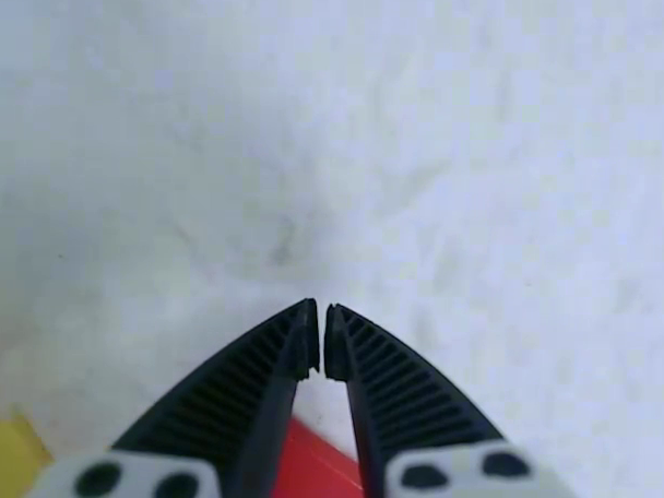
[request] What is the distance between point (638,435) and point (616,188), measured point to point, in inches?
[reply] 2.9 inches
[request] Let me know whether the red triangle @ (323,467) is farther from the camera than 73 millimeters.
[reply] yes
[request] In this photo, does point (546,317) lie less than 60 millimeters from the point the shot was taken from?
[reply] no
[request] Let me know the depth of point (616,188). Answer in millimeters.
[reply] 121 millimeters
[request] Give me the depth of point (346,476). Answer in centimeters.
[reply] 14.2 centimeters
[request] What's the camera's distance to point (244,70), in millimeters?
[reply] 118 millimeters
